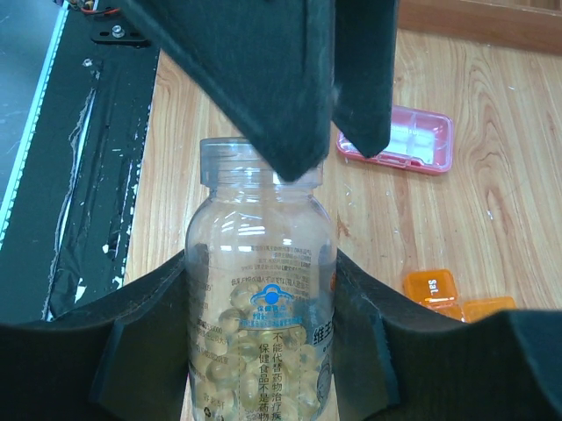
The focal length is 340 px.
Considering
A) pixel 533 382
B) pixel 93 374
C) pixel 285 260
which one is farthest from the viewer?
pixel 285 260

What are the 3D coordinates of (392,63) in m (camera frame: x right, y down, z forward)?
(0.048, -0.061, 0.144)

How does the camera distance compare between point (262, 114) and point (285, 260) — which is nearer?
point (262, 114)

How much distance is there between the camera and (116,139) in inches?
14.09

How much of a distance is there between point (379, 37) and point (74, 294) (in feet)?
1.033

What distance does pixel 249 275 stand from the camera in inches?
3.66

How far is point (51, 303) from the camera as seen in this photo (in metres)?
0.299

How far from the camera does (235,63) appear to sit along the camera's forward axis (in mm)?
69

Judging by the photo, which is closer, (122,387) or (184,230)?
(122,387)

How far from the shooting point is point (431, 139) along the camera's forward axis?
0.354m

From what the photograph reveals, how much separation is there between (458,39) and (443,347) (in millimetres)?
475

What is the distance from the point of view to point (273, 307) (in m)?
0.093

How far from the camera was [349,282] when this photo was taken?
9.9 cm

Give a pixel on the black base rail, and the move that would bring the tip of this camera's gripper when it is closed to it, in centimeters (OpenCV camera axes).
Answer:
(97, 175), offset (-17.6, -5.3, 19.5)

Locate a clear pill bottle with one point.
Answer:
(259,290)

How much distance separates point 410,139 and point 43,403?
1.188 feet

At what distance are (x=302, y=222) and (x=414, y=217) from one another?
0.270 m

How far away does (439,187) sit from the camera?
0.346 m

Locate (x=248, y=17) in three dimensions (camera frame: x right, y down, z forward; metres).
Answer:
(-0.006, -0.037, 0.066)
